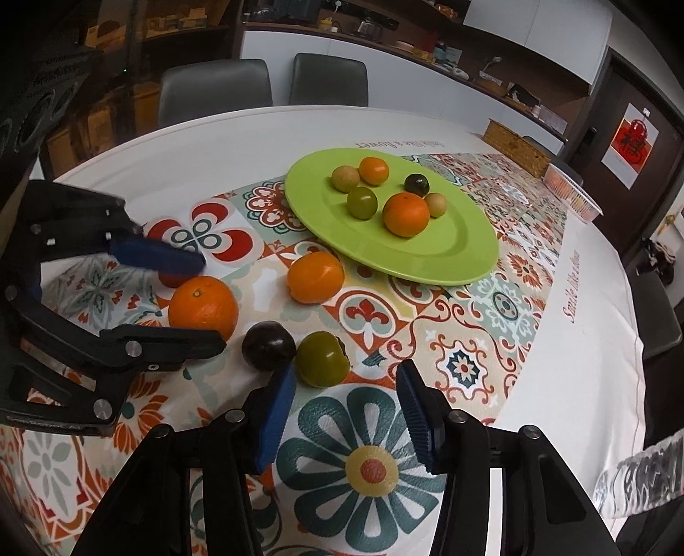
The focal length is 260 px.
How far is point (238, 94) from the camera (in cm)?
61.0
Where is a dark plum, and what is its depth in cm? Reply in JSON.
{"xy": [268, 345], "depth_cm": 12.1}
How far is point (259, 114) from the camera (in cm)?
40.2
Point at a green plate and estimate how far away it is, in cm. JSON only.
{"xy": [466, 252], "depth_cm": 22.1}
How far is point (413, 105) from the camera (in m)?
1.292
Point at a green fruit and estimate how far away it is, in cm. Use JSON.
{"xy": [323, 358], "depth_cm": 12.1}
